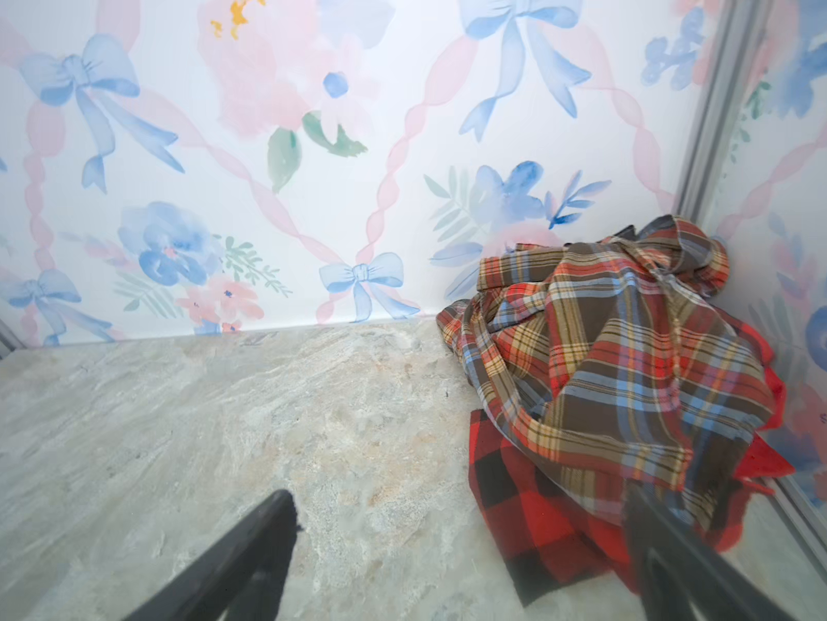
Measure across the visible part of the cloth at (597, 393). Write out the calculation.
True size ~ 20.6 cm
Endpoints: (497, 427), (748, 343)
Size in pixels = sqrt((748 - 497)**2 + (427 - 343)**2) = 265 px
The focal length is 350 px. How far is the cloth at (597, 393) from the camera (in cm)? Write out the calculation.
Depth = focal length * true size / size in pixels = 350 * 20.6 / 265 = 27.2 cm
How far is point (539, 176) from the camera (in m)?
0.502
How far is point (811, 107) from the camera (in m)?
0.335
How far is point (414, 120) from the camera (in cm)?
46.6
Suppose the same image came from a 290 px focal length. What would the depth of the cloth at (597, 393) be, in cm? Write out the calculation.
Depth = focal length * true size / size in pixels = 290 * 20.6 / 265 = 22.5 cm
